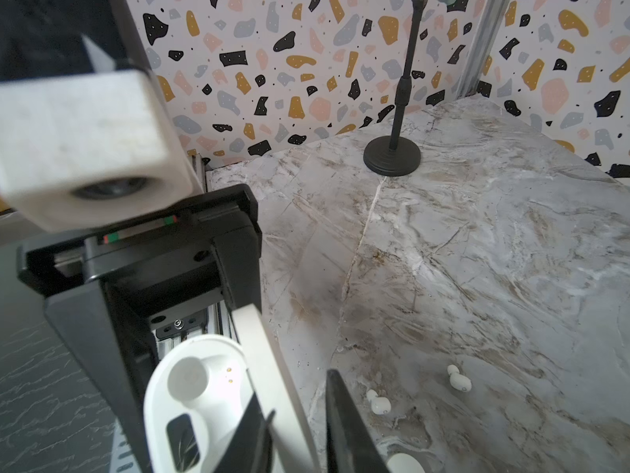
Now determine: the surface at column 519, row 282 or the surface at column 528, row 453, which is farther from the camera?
The surface at column 519, row 282.
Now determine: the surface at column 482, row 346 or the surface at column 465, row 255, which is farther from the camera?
The surface at column 465, row 255.
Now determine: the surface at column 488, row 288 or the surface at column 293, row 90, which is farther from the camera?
The surface at column 293, row 90.
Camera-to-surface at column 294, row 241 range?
456 mm.
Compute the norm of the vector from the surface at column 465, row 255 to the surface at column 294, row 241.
271 mm.
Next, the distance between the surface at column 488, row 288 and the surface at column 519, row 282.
45 mm.
